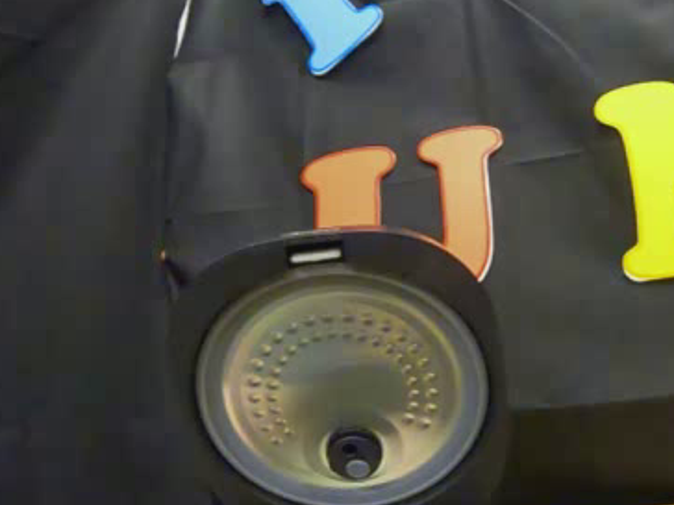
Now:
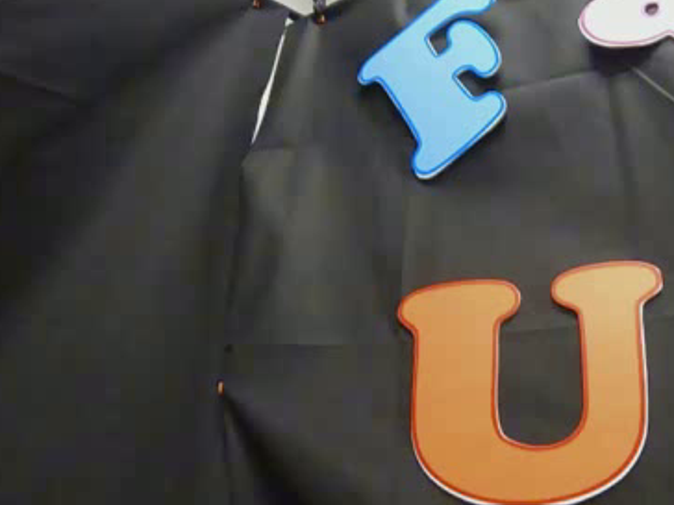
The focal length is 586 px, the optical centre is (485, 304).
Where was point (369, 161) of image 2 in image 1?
[274, 64]
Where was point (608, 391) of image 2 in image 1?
[462, 222]
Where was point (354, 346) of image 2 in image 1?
[267, 208]
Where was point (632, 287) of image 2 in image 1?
[479, 145]
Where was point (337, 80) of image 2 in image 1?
[245, 2]
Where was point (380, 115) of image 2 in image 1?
[281, 28]
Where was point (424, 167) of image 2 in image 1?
[318, 66]
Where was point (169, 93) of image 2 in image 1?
[104, 25]
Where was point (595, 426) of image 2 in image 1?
[454, 248]
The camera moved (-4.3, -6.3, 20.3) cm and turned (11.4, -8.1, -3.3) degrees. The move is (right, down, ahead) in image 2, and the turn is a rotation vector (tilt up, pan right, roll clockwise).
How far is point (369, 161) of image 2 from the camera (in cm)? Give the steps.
Match in image 1: (274, 64)
Lens distortion: too large to triangulate
Depth by eye ≈ 79.1 cm
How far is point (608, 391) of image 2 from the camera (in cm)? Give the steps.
Match in image 1: (462, 222)
Lens distortion: too large to triangulate
Depth by eye ≈ 57.3 cm
